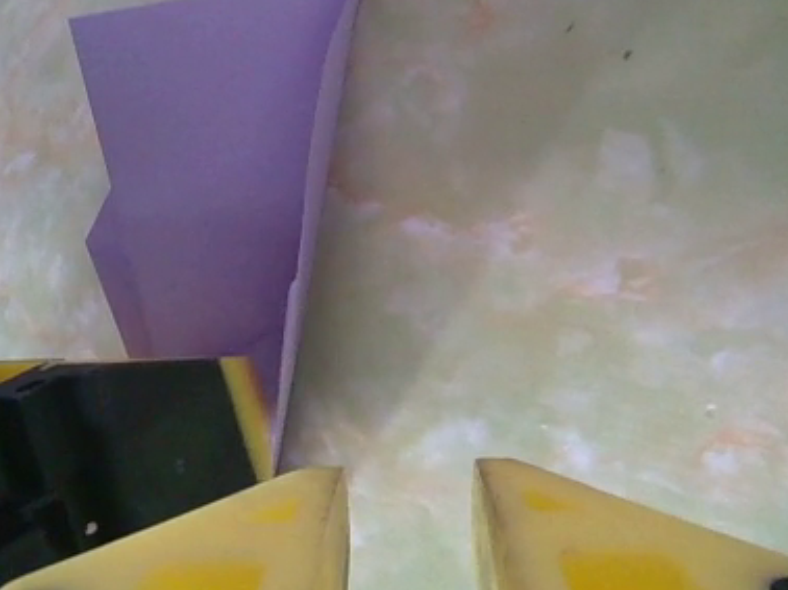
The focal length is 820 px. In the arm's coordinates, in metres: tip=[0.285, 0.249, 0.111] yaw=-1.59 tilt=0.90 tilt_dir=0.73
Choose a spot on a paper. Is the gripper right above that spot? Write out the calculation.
Paper: at (222, 161)
Where the gripper would land: (718, 416)
Gap right in the picture ≈ -0.135 m
Gap up in the picture ≈ 0.071 m
Picture right, in the arm's axes = (cos(yaw), sin(yaw)) = (cos(-1.59), sin(-1.59)) = (-0.019, -1.000)
Picture up, in the arm's axes = (-sin(yaw), cos(yaw)) = (1.000, -0.019)
Move = gap right × picture right + gap up × picture up = -0.135 × (-0.019, -1.000) + 0.071 × (1.000, -0.019) = (0.074, 0.134) m
Target = tip + move = (0.285, 0.249) + (0.074, 0.134) = (0.359, 0.383) m
Length of the move = √(0.074² + 0.134²) = 0.153 m
Lined up (within 0.02 m)? 0.153 ≥ 0.02, so no
